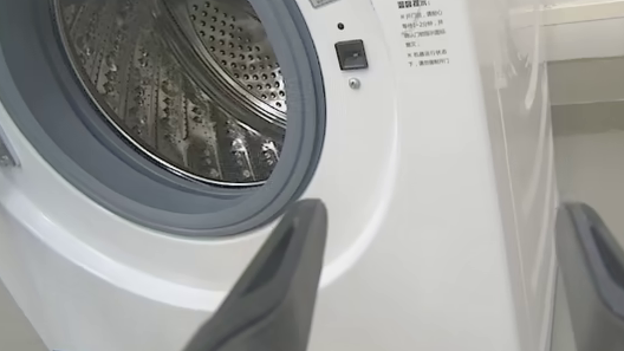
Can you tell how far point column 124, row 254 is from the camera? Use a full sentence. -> Seen from the camera, point column 124, row 254 lies at a depth of 24.4 inches.
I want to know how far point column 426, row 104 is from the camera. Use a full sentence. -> The depth of point column 426, row 104 is 15.0 inches.
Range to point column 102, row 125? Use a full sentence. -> Point column 102, row 125 is at a depth of 23.8 inches.
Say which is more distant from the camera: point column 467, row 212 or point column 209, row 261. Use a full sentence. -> For point column 467, row 212 versus point column 209, row 261, the deeper object is point column 209, row 261.
